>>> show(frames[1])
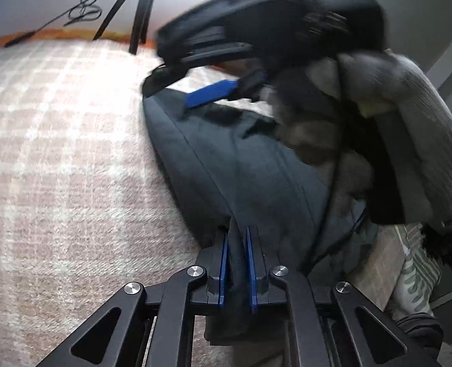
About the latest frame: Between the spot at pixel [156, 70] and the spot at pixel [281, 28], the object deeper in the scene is the spot at pixel [156, 70].
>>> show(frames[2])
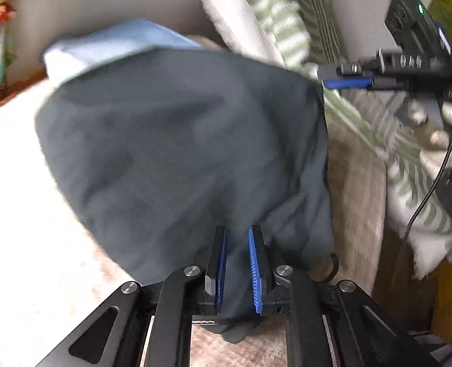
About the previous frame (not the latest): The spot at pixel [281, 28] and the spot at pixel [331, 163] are 8.3 centimeters apart.
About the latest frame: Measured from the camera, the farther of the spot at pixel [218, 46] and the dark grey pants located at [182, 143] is the spot at pixel [218, 46].
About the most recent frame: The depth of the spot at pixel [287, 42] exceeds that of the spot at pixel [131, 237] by 27.4 centimeters.
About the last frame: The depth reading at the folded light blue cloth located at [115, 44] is 24.8 centimeters.
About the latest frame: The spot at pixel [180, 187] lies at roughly 13.4 centimeters from the camera.
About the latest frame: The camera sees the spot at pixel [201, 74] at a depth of 18.2 centimeters.
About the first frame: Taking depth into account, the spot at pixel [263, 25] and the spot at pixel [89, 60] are 29.5 centimeters apart.
